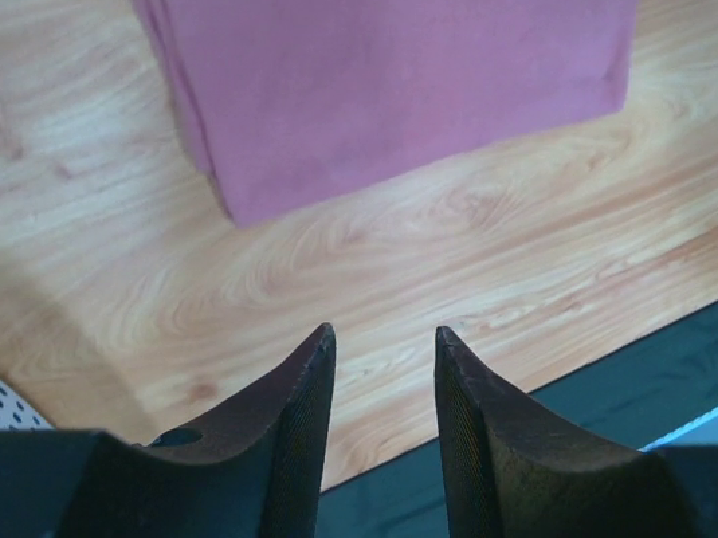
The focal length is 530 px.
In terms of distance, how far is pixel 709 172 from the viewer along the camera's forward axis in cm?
36.2

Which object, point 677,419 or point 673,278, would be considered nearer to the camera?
point 673,278

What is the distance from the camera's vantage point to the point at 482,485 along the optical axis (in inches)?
2.83

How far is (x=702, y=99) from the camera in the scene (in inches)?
13.24

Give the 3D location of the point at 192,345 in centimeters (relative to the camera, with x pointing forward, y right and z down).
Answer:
(30.0, -9.3, 4.3)

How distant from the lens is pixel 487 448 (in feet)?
0.234

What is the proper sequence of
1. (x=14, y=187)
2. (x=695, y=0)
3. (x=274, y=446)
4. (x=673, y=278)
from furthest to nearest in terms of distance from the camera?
1. (x=673, y=278)
2. (x=695, y=0)
3. (x=14, y=187)
4. (x=274, y=446)

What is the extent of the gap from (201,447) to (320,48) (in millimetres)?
233

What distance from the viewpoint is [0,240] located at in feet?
0.829

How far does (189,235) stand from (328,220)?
0.074 meters

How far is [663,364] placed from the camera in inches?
16.61

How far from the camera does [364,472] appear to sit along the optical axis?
1.232ft

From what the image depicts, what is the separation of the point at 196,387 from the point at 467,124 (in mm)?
219

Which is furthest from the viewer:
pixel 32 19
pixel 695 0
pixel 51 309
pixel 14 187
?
pixel 695 0

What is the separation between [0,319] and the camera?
0.266 metres

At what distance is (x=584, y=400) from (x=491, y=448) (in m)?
0.386

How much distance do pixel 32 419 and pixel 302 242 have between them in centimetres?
16.2

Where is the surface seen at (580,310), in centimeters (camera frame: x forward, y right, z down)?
(37.7, 16.3, 3.1)

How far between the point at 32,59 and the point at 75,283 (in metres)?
0.105

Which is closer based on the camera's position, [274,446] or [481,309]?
[274,446]

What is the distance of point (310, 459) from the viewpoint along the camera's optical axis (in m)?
0.099

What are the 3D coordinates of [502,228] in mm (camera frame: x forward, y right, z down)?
(330, 92, -26)

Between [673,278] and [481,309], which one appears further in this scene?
[673,278]
